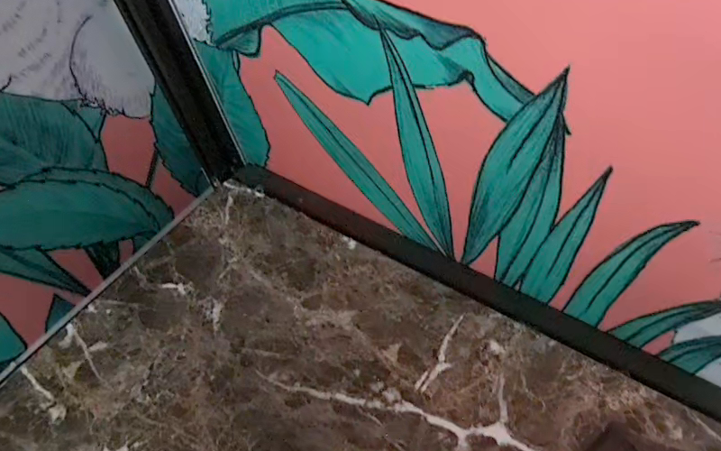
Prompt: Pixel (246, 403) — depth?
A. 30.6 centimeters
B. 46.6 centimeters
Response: B

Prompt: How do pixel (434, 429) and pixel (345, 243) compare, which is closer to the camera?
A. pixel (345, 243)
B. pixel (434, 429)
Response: B

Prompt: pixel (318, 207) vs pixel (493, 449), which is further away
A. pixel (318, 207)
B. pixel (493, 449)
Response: A

